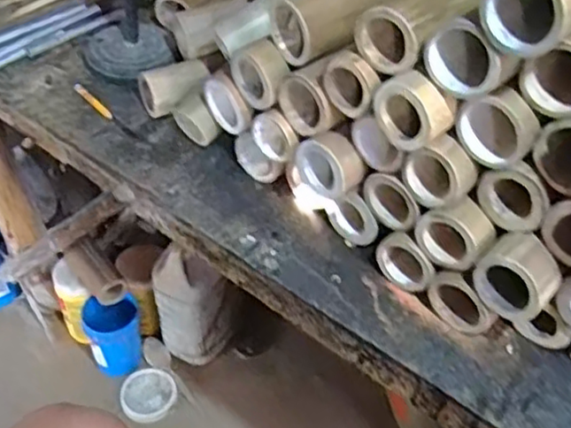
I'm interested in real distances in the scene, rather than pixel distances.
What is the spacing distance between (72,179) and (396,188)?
78.7 centimetres

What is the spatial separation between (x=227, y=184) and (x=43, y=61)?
0.305 metres

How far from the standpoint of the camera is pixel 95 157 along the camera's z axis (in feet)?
2.296

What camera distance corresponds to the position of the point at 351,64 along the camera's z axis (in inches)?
19.61

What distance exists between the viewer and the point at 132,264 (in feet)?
3.553

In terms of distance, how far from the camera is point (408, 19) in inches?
17.82

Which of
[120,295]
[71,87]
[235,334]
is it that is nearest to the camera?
[71,87]

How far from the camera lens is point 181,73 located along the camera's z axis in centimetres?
71.5

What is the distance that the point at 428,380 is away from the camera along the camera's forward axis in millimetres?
510

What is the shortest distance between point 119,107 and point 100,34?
14.2 cm

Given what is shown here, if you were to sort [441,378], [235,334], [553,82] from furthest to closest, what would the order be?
[235,334], [441,378], [553,82]

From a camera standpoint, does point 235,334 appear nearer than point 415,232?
No

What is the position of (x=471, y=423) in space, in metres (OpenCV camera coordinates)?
(0.143, 0.161, 0.505)

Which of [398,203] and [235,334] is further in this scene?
[235,334]

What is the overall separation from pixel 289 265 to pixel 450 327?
14.9 centimetres

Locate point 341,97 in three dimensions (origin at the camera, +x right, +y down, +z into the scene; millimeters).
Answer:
(45, -93, 525)

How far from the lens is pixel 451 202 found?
49.7 cm

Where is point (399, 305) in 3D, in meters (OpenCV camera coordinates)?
(0.098, 0.079, 0.561)

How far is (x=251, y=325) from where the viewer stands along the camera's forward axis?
1.169m

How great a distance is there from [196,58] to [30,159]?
466mm

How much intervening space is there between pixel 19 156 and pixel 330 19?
0.698m

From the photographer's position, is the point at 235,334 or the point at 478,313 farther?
the point at 235,334

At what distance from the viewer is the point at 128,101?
73.9 centimetres
